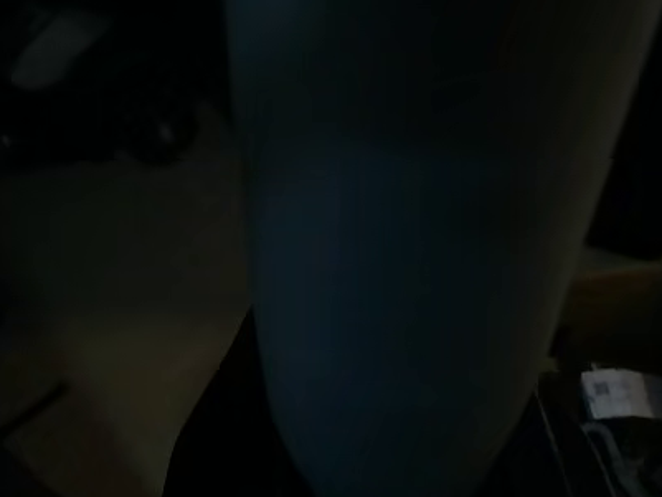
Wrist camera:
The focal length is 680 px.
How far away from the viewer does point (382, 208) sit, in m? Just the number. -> 0.061
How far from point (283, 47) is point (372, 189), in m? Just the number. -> 0.014
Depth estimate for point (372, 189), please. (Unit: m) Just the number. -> 0.060
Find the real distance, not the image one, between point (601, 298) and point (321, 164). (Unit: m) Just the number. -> 0.807
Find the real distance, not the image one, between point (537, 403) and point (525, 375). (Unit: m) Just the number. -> 0.006
